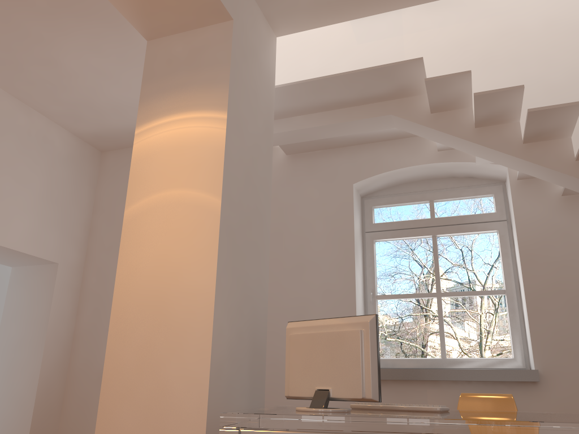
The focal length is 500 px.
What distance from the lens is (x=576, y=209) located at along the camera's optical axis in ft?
12.7

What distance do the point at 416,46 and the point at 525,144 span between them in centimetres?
179

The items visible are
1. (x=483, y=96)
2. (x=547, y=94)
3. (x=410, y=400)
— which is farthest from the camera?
(x=547, y=94)

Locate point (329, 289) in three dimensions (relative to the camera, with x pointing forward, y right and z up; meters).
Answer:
(4.34, 0.35, -0.63)

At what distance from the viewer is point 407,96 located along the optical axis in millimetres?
3911

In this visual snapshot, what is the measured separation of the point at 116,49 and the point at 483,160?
3.12m

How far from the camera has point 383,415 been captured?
1930 millimetres

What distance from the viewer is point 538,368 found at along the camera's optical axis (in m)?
3.62

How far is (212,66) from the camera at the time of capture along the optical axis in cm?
303

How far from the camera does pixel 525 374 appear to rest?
11.7 ft

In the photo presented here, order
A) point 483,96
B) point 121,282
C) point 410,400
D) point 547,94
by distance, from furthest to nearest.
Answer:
point 547,94
point 410,400
point 483,96
point 121,282

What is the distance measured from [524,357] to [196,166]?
2984 mm

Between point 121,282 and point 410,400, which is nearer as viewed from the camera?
point 121,282

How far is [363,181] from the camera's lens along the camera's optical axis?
458 centimetres

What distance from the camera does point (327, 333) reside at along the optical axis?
2.35 metres

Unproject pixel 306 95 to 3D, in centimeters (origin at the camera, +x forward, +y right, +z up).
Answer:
(391, 13, 95)

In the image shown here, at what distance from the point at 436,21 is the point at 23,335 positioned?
198 inches

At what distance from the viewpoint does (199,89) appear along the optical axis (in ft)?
9.89

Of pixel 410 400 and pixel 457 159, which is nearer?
pixel 410 400

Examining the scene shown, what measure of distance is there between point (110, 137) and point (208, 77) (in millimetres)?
2823

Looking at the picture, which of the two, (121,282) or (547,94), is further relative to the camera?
(547,94)

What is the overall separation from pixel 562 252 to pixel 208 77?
9.52 ft

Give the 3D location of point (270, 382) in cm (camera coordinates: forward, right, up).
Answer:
(427, -16, -141)
